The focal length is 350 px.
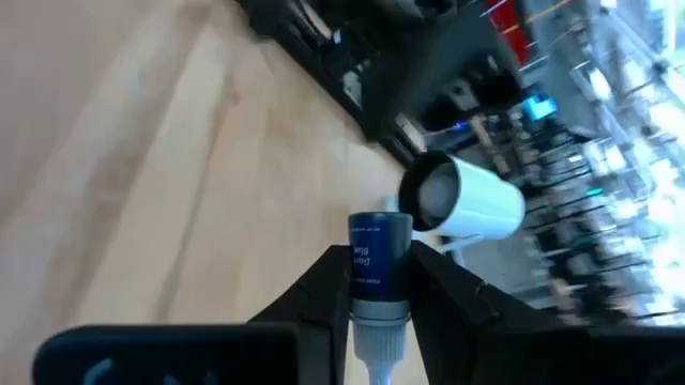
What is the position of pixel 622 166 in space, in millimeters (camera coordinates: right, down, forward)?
(2912, -293, 3607)

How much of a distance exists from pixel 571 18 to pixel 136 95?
5.165 m

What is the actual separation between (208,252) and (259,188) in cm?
8.9

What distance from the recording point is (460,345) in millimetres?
66

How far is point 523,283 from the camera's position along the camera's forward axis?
3.447m

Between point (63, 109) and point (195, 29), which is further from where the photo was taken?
point (195, 29)

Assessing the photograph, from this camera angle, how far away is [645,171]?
349.6cm

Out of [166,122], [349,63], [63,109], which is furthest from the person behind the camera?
[349,63]

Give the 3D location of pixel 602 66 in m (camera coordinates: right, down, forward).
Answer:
(2.860, -1.417, 3.822)

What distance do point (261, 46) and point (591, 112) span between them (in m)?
4.492

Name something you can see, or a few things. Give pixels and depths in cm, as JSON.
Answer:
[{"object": "blue food coloring bottle", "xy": [377, 265], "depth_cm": 9.2}]

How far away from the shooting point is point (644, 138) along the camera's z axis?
3.532 metres

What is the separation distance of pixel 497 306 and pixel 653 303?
4529mm

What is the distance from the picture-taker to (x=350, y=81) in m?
0.541

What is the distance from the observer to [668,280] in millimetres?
3303

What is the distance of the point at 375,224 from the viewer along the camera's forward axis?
0.093 m

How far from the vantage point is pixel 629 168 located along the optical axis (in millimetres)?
3568

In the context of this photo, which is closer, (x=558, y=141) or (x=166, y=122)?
(x=166, y=122)
